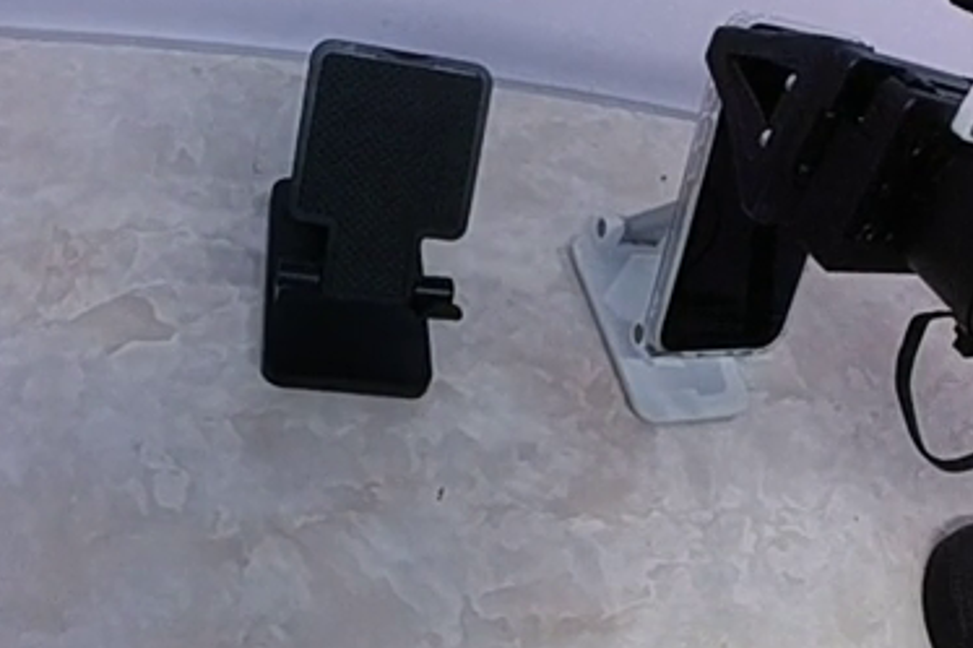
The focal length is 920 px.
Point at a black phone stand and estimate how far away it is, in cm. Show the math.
Position in the image: (381, 183)
Edges: (345, 392), (393, 49)
Apparent size = sqrt((393 - 345)**2 + (392 - 49)**2) = 346 px
True size ~ 13.7 cm
Distance from the camera = focal length * true size / apparent size = 920 * 13.7 / 346 = 36.4 cm
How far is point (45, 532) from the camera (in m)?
0.30
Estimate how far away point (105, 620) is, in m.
0.29
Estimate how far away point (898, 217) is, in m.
0.26
